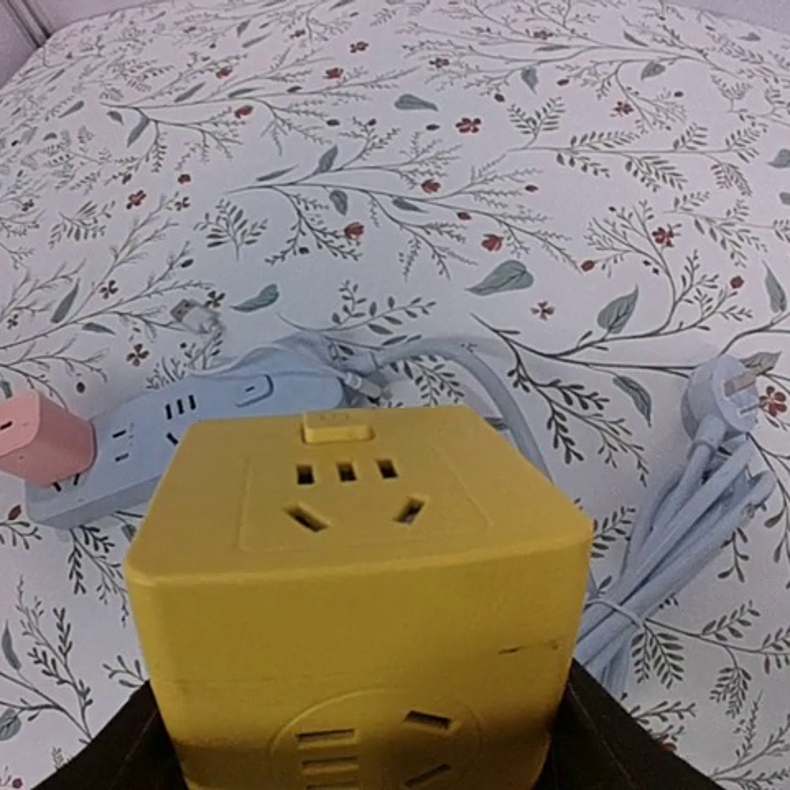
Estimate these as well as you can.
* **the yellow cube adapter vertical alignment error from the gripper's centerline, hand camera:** 1.7 inches up
